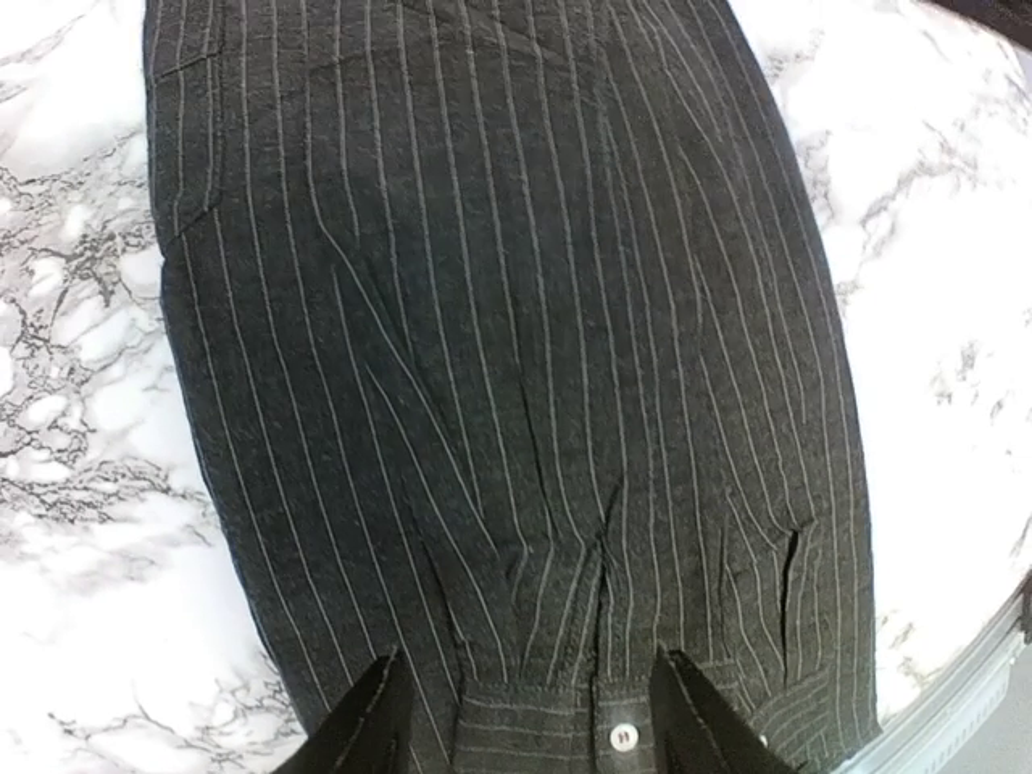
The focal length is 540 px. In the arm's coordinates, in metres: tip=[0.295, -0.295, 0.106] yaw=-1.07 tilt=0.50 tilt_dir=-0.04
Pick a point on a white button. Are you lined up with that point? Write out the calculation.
White button: pixel (624, 734)
Where the gripper would land: (462, 555)
Error right in the picture ≈ 0.061 m
Error up in the picture ≈ -0.084 m
Picture right, in the arm's axes = (cos(yaw), sin(yaw)) = (cos(-1.07), sin(-1.07)) = (0.480, -0.877)
Picture up, in the arm's axes = (-sin(yaw), cos(yaw)) = (0.877, 0.480)
Move = error right × picture right + error up × picture up = 0.061 × (0.480, -0.877) + (-0.084) × (0.877, 0.480) = (-0.044, -0.094) m
New position = tip + move = (0.295, -0.295) + (-0.044, -0.094) = (0.251, -0.389) m
Length of the move = √((-0.044)² + (-0.094)²) = 0.104 m
Lined up (within 0.02 m)? 0.104 ≥ 0.02, so no
